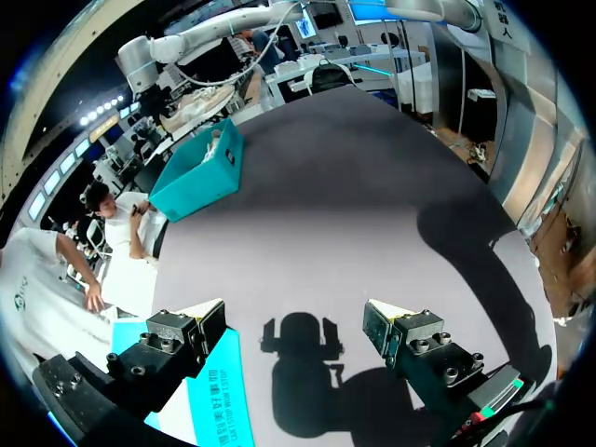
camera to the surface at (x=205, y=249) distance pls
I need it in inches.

Somewhere near 19.3 inches.

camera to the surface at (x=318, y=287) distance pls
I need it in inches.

Somewhere near 13.2 inches.

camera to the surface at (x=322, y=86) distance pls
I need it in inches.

Somewhere near 52.8 inches.

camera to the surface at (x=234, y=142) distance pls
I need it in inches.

Somewhere near 26.8 inches.

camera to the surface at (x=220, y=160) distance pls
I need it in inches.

Somewhere near 20.4 inches.

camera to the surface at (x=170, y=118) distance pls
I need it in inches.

Somewhere near 19.2 inches.

